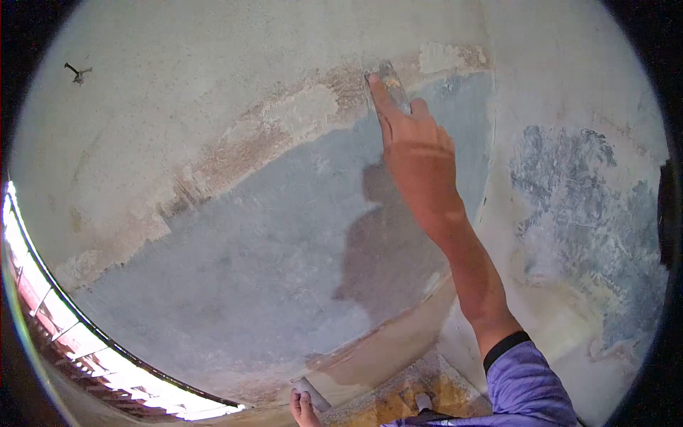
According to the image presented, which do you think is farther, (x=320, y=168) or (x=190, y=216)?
(x=320, y=168)

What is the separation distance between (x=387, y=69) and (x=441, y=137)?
0.11 m

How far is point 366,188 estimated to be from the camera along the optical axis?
1.051 ft

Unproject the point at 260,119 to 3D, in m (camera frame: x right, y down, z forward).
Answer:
(-0.086, -0.101, 0.205)

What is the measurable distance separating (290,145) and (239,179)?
0.07 meters

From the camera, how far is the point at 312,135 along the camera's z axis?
0.794 ft

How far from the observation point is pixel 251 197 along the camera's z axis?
0.788 feet

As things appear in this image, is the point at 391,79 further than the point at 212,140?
Yes

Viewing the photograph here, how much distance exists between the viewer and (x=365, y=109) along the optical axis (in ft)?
0.84

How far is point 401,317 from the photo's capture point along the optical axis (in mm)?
633

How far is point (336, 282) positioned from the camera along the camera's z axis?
38.3 centimetres

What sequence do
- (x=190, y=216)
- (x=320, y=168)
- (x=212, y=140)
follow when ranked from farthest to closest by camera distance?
(x=320, y=168) > (x=190, y=216) > (x=212, y=140)

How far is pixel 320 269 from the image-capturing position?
348 millimetres

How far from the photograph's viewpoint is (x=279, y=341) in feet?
1.28

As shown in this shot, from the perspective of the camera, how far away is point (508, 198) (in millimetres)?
481

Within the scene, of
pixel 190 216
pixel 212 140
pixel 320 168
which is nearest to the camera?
pixel 212 140

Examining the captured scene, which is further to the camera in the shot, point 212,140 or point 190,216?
point 190,216

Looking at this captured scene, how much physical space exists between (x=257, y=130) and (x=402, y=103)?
16.8 cm

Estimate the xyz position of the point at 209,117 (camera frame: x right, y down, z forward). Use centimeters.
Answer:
(-13.3, -9.8, 17.5)

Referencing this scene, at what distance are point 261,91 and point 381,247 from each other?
12.54 inches

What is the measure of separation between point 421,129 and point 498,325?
11.54 inches

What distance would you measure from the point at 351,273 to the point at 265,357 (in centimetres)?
28.9

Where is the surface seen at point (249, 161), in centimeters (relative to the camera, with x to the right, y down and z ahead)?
(-10.1, -5.9, 22.0)
